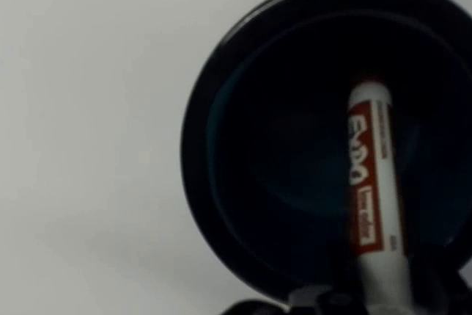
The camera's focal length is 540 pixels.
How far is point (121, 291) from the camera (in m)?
0.269
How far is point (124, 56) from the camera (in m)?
0.237
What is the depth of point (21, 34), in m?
0.235
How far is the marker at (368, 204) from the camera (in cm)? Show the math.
True size: about 1.5 cm
Edge pixels: (350, 206), (399, 201)
Size in the image = sqrt((399 - 350)^2 + (206 - 201)^2) = 49 px
Depth = focal length * true size / size in the image = 540 * 1.5 / 49 = 16.5 cm
